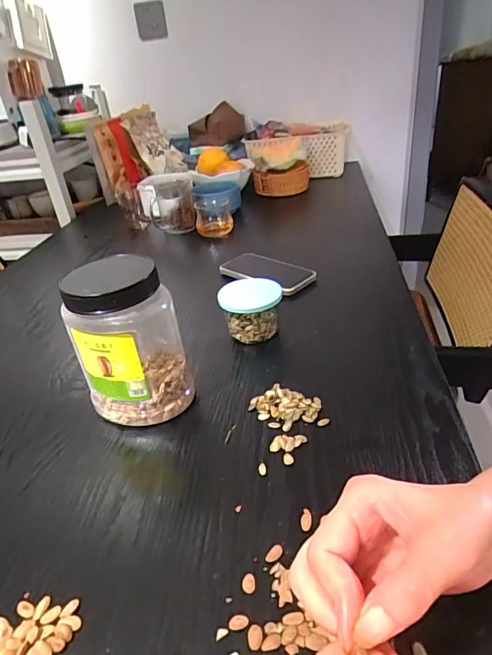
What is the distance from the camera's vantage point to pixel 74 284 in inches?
15.57

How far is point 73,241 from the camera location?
42.40 inches

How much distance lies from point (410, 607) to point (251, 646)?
0.14 metres

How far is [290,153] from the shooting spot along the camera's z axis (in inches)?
43.04

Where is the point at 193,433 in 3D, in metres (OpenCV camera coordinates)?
(-0.054, 0.109, 0.447)

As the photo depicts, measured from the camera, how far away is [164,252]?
0.98m

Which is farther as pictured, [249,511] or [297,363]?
[297,363]

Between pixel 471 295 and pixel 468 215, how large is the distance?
190 mm

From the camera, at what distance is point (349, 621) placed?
19.7 centimetres

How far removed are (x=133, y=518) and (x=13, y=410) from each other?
22.8 centimetres

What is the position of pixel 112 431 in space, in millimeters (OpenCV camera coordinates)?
(-140, 110, 457)

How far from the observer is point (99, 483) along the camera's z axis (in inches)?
15.86

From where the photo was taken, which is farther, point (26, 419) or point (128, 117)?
point (128, 117)

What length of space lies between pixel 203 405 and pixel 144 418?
0.07 meters

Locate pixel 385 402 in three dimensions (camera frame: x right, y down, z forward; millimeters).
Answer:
(144, 78, 449)

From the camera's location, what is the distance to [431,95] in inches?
53.08

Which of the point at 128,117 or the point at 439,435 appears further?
the point at 128,117

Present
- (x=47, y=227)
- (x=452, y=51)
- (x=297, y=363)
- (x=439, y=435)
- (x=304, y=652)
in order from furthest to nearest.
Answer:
(x=452, y=51) > (x=47, y=227) > (x=297, y=363) > (x=439, y=435) > (x=304, y=652)

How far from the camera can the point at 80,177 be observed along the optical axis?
143.8cm

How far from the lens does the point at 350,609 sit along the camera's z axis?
199 millimetres

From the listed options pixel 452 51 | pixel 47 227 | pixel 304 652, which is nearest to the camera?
pixel 304 652

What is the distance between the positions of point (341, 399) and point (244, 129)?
113.4 centimetres

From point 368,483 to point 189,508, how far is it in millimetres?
185
